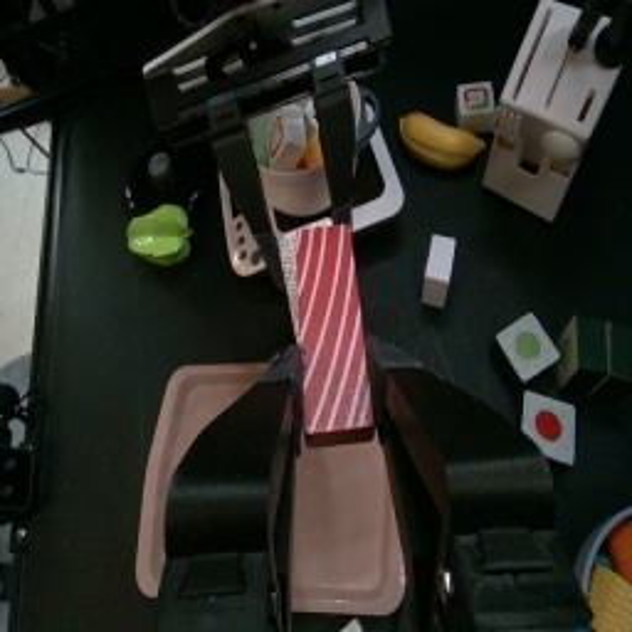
Prompt: Where in the image do you see the pink tray, and how far from the camera (in centimeters)?
Response: 339,524, 30.7 centimetres

Prompt: If you measured the banana with a tape, what would you get along its longest side?
Response: 8.5 centimetres

Prompt: Need to know how long the green pepper is before moving on.
Response: 7.1 centimetres

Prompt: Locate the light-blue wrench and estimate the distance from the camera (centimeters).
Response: I can't spot any light-blue wrench.

Prompt: Point to a white knife block.
Response: 556,99

